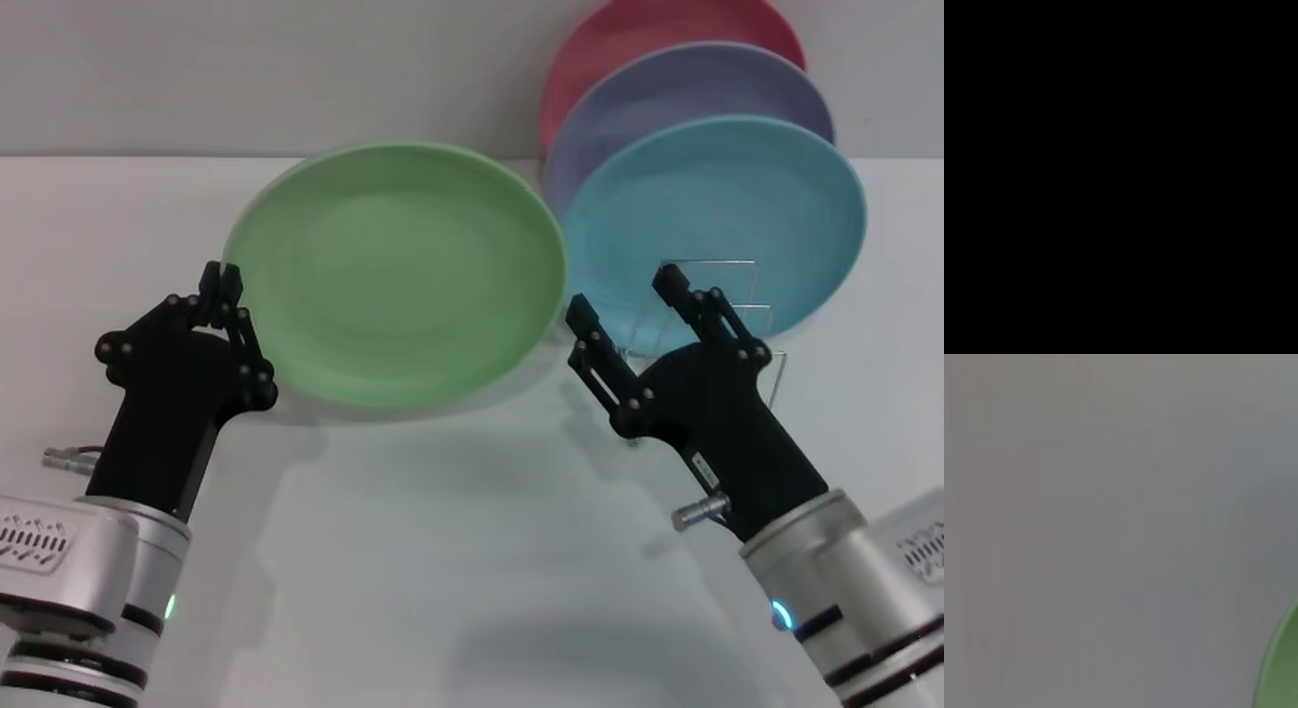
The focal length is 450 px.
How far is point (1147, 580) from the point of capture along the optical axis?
445 mm

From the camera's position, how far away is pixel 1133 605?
0.441m

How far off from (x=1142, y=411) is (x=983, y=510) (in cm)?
19.0

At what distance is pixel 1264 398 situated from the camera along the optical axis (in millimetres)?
477

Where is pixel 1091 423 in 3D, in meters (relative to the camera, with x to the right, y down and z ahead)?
(-0.030, -0.110, 0.463)

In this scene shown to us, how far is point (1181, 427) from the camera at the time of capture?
468 mm

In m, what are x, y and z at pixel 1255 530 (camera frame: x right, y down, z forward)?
(0.138, -0.001, 0.458)

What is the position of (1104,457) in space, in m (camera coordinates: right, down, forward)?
(-0.017, -0.075, 0.460)

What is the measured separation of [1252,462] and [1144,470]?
0.114 m

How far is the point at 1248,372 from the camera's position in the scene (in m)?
0.478

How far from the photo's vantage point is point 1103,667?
432mm

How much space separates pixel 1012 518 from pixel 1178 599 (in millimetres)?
182

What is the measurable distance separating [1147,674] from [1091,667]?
5.4cm

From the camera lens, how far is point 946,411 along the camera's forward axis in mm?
454

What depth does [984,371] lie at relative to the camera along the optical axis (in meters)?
0.460

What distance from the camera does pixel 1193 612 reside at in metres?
0.444

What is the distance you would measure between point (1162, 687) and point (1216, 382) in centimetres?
31.7

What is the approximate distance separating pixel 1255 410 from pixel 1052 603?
0.289 meters
